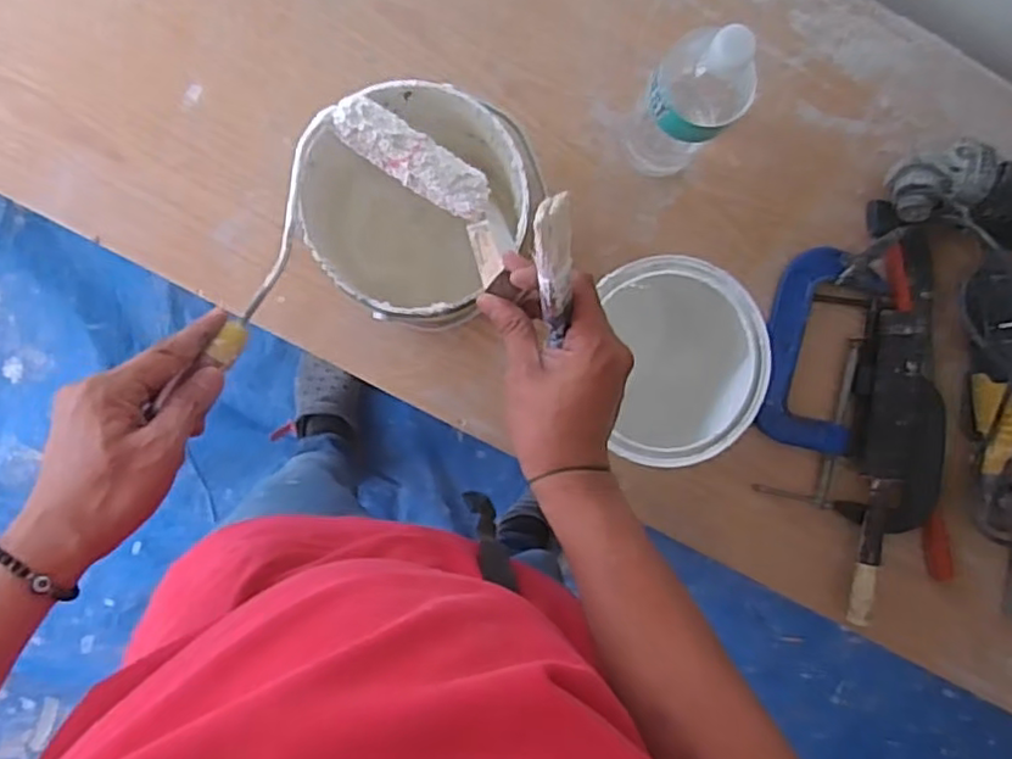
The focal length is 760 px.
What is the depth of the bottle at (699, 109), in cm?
66.4
